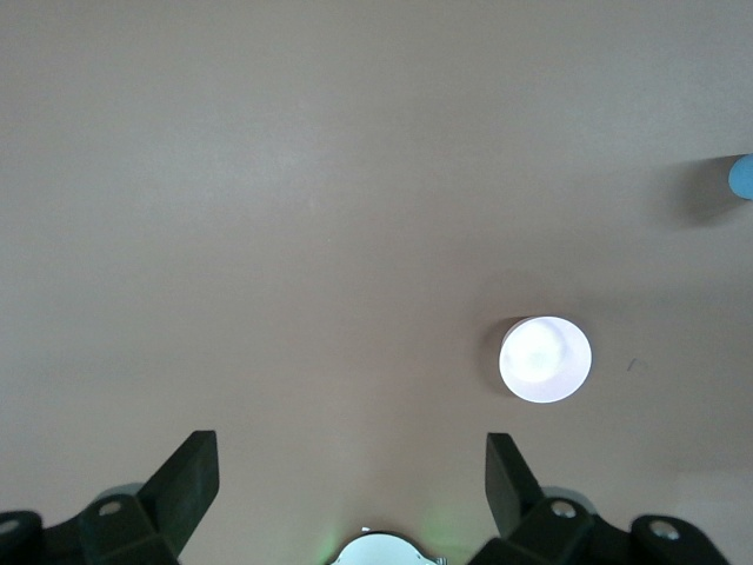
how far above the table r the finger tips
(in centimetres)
The drop is 47 centimetres.
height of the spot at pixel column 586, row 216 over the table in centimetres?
It's 0 centimetres up.
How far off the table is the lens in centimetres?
The camera is at 62 centimetres.
